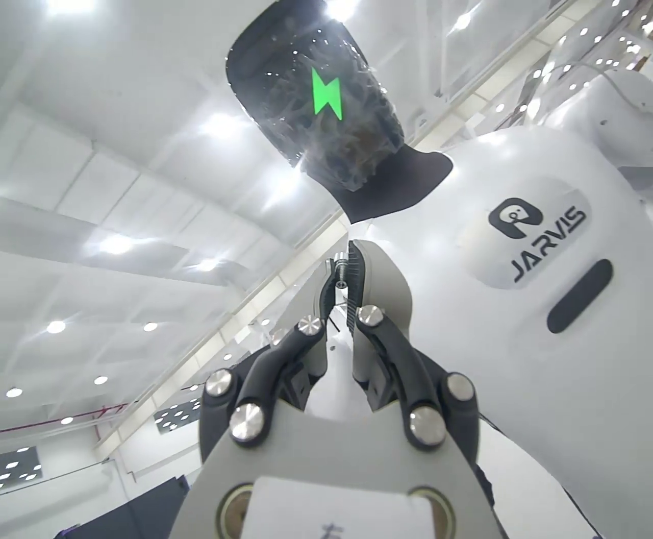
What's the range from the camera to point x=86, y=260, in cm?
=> approx. 406.7 cm
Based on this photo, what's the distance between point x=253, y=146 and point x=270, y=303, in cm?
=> approx. 339.8 cm
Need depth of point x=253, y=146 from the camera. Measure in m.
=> approx. 3.809 m
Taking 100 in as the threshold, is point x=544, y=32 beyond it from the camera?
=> yes
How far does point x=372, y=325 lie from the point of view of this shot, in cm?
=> approx. 8.5 cm
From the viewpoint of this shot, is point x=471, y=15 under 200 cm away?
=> no
